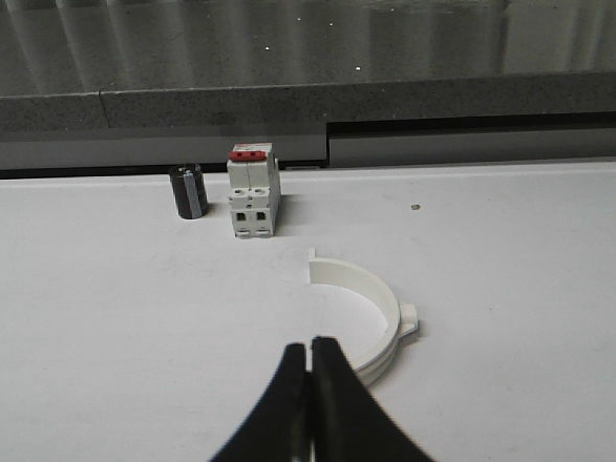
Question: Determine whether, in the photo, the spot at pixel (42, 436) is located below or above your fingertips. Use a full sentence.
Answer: In the photo, the spot at pixel (42, 436) is below the fingertips.

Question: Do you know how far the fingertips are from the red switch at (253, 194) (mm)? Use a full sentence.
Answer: Distance from the claw tips to the red switch at (253, 194) is estimated at 333 mm.

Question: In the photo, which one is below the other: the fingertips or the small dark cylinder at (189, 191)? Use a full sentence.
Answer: In the photo, the fingertips are below the small dark cylinder at (189, 191).

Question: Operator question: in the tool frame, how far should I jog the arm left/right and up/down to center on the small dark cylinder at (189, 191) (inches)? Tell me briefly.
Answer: Move 4.5 in to the left and 2.2 in down.

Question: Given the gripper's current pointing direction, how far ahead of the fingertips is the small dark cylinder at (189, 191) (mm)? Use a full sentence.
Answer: Counting only the direction the gripper points, the small dark cylinder at (189, 191) is ahead of the jaw tips by 365 mm.

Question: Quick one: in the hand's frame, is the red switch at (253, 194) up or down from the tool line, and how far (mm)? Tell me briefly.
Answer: It's 47 mm down.

